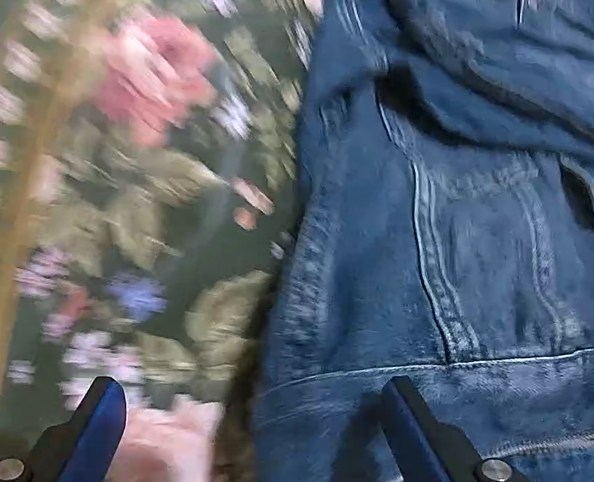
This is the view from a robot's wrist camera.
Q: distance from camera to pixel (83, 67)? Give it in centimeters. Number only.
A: 15
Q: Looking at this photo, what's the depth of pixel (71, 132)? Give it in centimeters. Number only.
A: 15
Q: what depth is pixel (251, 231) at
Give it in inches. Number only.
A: 7
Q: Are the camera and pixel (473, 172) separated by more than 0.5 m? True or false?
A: False.
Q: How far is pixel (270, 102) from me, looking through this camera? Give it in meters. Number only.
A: 0.19
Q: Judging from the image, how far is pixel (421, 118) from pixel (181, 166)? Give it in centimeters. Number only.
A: 16
